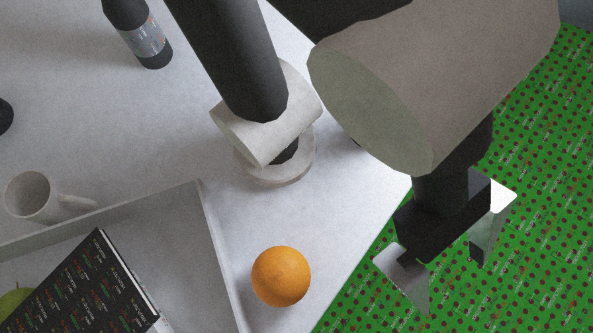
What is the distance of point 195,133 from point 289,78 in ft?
0.824

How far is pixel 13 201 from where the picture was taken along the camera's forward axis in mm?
613

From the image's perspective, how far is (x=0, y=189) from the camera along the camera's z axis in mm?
707

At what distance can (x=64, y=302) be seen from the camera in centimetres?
55.9

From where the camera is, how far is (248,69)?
44.0 centimetres

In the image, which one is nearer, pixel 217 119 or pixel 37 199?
pixel 217 119

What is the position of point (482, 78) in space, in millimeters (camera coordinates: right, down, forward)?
(97, -46, 230)

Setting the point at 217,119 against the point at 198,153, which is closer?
the point at 217,119

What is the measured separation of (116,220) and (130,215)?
0.075 feet

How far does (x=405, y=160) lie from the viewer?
26.5 cm

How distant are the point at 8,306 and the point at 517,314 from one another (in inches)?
52.75

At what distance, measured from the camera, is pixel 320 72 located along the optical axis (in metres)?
0.267

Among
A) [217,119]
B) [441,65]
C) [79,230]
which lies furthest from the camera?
[79,230]

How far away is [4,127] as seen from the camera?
725 millimetres

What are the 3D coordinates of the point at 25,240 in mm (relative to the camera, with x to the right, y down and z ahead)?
(-378, 103, 614)

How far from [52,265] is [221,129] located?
344mm

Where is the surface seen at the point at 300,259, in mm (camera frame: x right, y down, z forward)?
(5, 127, 594)

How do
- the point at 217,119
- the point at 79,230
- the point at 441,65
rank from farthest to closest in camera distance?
the point at 79,230 > the point at 217,119 > the point at 441,65

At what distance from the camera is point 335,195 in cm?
68.2

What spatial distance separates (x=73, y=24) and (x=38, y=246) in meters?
0.399

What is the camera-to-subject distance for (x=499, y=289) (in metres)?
1.378

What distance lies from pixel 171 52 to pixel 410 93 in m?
0.627
